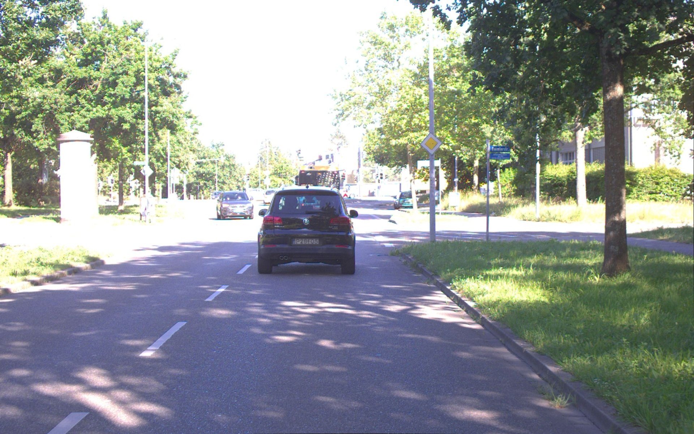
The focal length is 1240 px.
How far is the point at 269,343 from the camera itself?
1275cm

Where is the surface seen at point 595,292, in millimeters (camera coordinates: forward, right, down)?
(15968, 3235, 1023)

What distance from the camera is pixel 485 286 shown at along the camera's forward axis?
17487 mm

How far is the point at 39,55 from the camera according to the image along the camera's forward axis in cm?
2825

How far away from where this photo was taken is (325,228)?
73.0 ft

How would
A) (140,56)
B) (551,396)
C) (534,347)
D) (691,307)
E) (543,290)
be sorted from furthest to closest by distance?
(140,56), (543,290), (691,307), (534,347), (551,396)

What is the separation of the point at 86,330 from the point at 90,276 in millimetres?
10244

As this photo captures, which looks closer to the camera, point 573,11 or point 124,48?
point 573,11

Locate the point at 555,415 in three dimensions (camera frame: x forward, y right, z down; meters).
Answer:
(8.76, 1.49, 1.42)

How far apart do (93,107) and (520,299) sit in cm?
4841

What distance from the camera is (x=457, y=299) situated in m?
18.1

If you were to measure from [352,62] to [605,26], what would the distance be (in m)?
46.5

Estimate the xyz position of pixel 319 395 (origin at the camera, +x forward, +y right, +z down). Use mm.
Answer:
(9486, -191, 1394)

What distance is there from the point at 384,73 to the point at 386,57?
33.3 inches

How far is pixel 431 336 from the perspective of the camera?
1340cm

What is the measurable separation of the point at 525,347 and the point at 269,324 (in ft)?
12.1

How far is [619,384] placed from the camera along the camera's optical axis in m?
8.85

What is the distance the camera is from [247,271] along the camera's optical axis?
23.8m

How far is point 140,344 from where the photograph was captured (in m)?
12.7

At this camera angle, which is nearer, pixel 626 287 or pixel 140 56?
pixel 626 287

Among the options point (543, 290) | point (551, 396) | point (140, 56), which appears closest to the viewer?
point (551, 396)

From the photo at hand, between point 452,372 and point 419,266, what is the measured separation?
607 inches

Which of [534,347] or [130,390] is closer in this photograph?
[130,390]
